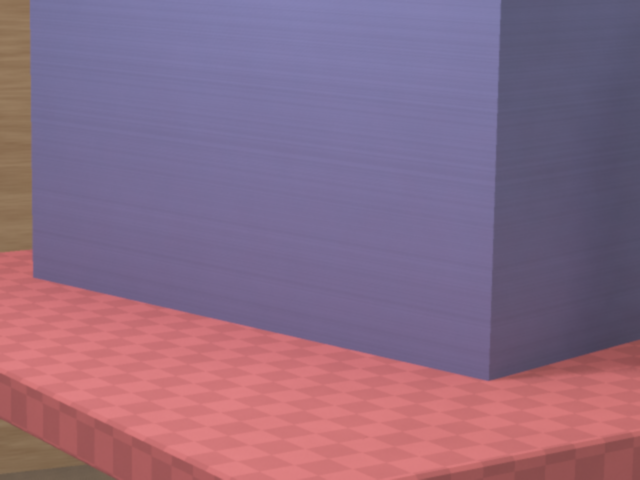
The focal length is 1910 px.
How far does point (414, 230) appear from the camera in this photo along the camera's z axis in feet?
3.55

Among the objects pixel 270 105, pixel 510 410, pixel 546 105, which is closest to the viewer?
pixel 510 410

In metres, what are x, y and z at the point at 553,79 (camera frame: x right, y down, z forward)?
(0.130, -0.089, 1.066)

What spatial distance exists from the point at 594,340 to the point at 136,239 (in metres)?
0.31

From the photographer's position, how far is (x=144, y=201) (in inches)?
48.70

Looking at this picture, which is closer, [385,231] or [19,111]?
[385,231]

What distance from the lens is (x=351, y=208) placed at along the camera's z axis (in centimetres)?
111.3

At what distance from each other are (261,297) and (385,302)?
0.10 metres

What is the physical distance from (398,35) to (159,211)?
23.4 centimetres

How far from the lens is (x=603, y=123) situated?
110.7 cm

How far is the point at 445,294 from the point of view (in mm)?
1072

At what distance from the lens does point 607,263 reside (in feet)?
3.70

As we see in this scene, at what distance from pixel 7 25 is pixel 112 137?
2577 millimetres

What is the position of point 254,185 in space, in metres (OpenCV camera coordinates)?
(-0.040, -0.033, 1.166)

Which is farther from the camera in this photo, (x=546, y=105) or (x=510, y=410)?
(x=546, y=105)

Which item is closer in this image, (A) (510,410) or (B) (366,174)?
(A) (510,410)

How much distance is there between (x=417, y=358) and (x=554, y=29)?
0.660 ft

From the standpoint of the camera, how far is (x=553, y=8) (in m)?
1.06

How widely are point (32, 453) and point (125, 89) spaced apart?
278.3 centimetres

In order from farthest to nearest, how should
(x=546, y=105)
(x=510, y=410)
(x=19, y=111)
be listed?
(x=19, y=111), (x=546, y=105), (x=510, y=410)

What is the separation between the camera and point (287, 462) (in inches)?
35.41

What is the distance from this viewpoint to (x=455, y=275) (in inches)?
41.95

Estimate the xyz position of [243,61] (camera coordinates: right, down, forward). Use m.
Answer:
(-0.046, -0.108, 1.160)
